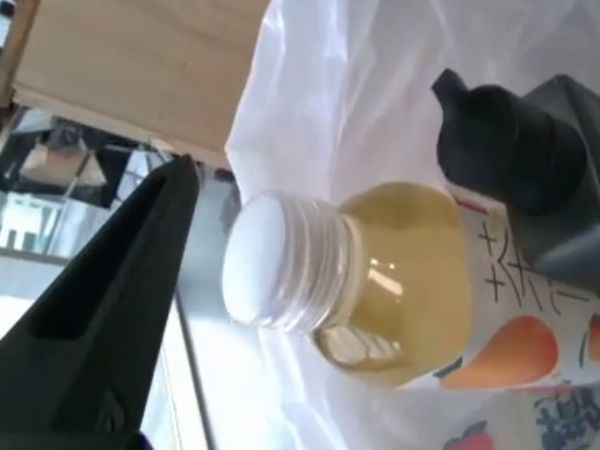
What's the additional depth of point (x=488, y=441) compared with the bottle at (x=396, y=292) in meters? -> 0.115 m
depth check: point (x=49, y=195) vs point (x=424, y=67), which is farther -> point (x=49, y=195)
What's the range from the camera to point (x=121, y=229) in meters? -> 0.101 m
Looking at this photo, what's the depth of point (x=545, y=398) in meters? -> 0.249 m
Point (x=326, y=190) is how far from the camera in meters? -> 0.250 m
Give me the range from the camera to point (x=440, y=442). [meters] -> 0.285 m
